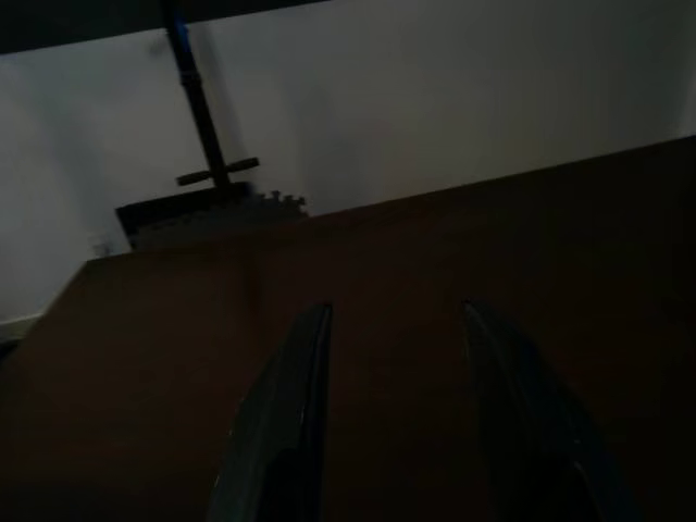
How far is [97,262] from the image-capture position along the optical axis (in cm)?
61.7

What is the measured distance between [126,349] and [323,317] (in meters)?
0.379

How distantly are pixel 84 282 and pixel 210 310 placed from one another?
22.8 centimetres

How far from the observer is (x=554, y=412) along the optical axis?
72 millimetres

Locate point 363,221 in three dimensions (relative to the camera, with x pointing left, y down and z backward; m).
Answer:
(-0.019, -0.041, -0.589)

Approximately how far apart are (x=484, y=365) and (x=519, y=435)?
0.022 metres

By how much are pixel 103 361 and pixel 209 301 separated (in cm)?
11.0

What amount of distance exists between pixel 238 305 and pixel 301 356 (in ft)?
1.259

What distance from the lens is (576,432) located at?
6.9 cm

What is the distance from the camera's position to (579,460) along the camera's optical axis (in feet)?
0.214

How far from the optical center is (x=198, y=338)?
40.8cm

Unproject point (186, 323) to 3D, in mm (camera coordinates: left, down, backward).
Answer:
(161, 71, -435)

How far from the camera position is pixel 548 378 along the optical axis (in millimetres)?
79

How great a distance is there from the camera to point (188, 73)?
3.676ft

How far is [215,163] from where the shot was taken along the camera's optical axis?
4.080 feet

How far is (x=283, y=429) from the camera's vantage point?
0.223ft

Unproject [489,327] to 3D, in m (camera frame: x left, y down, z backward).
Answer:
(-0.030, 0.016, -0.094)
